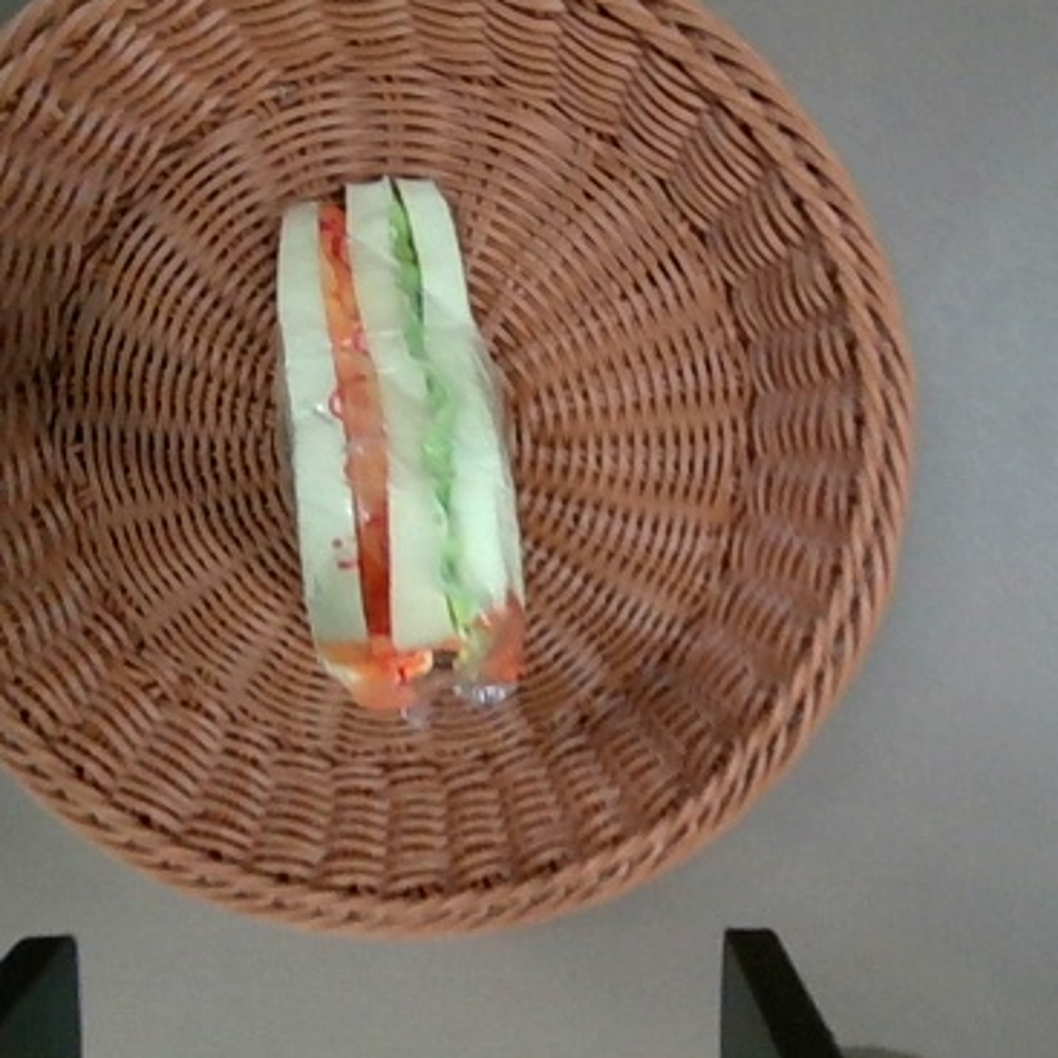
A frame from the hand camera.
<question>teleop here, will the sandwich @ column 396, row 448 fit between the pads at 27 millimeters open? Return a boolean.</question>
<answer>False</answer>
